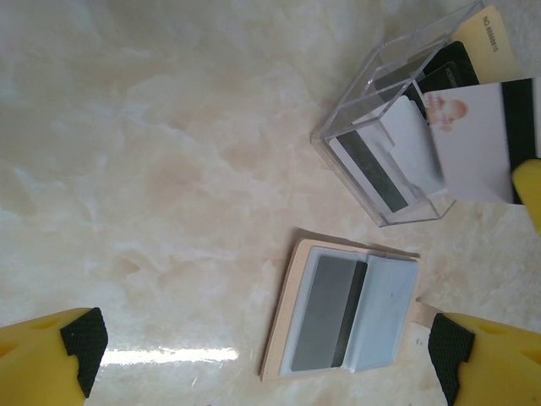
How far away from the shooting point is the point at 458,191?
0.735 ft

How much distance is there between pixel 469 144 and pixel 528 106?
3.6 cm

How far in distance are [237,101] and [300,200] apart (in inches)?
3.09

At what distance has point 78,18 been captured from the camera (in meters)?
0.147

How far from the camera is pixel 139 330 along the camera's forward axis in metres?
0.181

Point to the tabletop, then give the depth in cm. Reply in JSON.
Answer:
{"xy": [153, 169], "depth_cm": 17.3}

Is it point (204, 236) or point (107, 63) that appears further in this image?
point (204, 236)

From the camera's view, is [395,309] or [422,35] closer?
[422,35]

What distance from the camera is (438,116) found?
0.202 meters

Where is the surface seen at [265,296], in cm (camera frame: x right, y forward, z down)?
(0.0, 22.3, 6.1)

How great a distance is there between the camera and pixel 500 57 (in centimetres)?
21.4

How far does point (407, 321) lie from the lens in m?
0.317

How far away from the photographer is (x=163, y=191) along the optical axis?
0.178 m

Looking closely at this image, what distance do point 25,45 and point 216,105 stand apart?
89mm

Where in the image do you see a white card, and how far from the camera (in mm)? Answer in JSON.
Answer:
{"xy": [478, 139], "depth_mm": 194}

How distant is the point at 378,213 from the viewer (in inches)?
10.46

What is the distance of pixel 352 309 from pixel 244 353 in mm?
93

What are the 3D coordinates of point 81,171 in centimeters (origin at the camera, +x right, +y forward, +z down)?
(-8.7, 15.6, -1.6)

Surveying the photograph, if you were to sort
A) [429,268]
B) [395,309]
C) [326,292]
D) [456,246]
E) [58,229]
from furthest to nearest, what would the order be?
1. [456,246]
2. [429,268]
3. [395,309]
4. [326,292]
5. [58,229]
